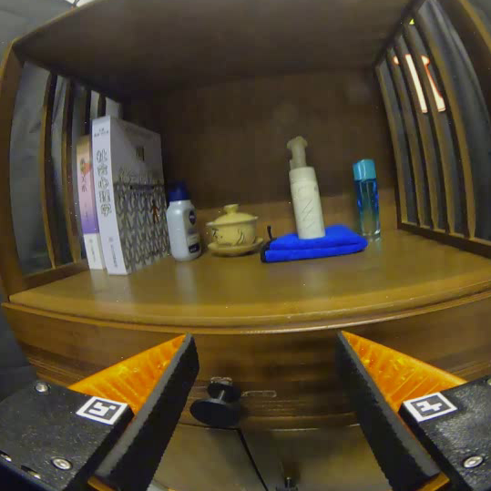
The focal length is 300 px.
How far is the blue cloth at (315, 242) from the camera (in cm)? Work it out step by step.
Real size ≈ 13.3 cm
Opposite edges: (265, 249), (362, 237)
Size in pixels = √((362 - 265)² + (249 - 237)²) = 98 px
Depth = focal length × real size / size in pixels = 300 × 13.3 / 98 = 40.7 cm
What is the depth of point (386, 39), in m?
0.384
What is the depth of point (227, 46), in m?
0.400
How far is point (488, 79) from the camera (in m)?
0.185
